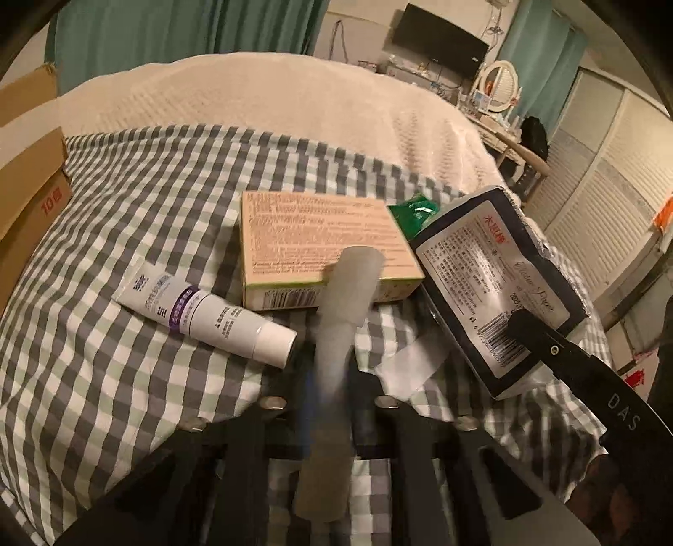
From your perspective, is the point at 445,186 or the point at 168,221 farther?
the point at 445,186

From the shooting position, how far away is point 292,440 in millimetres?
65

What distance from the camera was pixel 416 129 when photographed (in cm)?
27.9

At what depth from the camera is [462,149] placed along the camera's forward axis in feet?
0.95

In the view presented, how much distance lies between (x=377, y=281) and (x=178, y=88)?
340mm

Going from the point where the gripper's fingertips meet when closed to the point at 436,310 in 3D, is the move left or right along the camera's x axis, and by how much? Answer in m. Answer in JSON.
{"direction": "right", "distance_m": 0.062}

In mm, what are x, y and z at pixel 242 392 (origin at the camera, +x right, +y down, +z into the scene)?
(-36, 45, 100)

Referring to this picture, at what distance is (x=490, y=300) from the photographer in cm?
12.2

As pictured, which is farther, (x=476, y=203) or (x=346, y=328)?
(x=476, y=203)

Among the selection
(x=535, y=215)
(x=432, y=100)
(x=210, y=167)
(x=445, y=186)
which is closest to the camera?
(x=210, y=167)

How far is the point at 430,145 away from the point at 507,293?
0.24 meters

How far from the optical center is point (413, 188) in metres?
0.20

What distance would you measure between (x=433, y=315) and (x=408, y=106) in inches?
13.48

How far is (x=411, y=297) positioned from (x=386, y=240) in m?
0.04

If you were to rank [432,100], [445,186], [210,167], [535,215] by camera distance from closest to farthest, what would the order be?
1. [210,167]
2. [445,186]
3. [432,100]
4. [535,215]

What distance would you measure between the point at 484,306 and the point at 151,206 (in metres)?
0.22

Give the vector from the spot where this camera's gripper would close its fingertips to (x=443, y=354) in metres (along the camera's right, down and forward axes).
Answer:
(0.069, 0.005, 0.008)

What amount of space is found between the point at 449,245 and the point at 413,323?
0.167 feet

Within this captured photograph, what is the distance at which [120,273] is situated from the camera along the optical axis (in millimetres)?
112

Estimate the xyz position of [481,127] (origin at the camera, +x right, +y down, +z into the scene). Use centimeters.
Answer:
(103.1, -106.3, 125.0)

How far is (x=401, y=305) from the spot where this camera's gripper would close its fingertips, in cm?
5.6

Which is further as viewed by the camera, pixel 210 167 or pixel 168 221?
pixel 210 167

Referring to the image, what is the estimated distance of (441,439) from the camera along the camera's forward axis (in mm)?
63

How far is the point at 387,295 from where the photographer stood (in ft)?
0.46

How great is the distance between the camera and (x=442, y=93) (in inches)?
52.46

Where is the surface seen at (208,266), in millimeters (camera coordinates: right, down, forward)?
(-65, -12, 132)

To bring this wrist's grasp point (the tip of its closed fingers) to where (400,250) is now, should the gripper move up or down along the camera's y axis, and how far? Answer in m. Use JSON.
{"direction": "up", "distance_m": 0.055}
